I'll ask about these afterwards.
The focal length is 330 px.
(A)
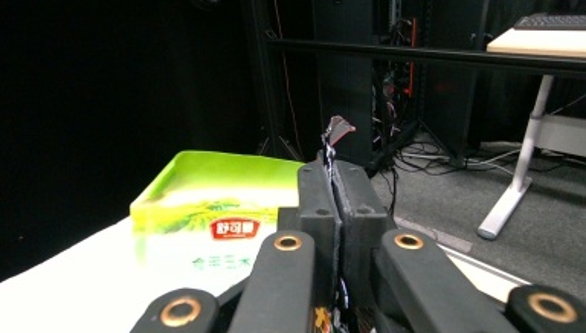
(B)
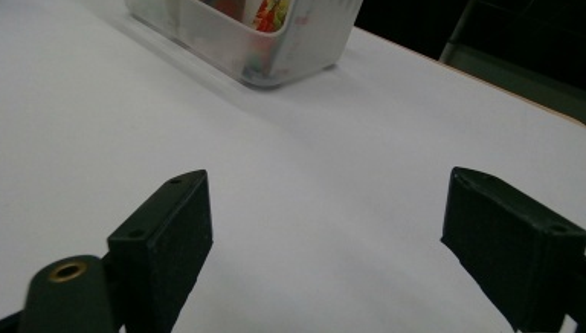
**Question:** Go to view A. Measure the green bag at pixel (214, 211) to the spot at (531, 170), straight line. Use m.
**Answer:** Straight line: 1.87 m.

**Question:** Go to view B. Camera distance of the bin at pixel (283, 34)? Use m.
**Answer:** Maybe 0.25 m.

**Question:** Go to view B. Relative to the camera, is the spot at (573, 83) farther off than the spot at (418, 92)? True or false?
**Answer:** True

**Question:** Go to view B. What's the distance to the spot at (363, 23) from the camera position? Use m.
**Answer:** 2.05 m.

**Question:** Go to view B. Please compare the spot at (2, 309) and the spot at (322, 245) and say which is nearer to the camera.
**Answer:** Closer: the spot at (2, 309)

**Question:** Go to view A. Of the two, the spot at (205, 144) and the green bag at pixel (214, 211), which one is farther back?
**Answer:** Looks like the spot at (205, 144).

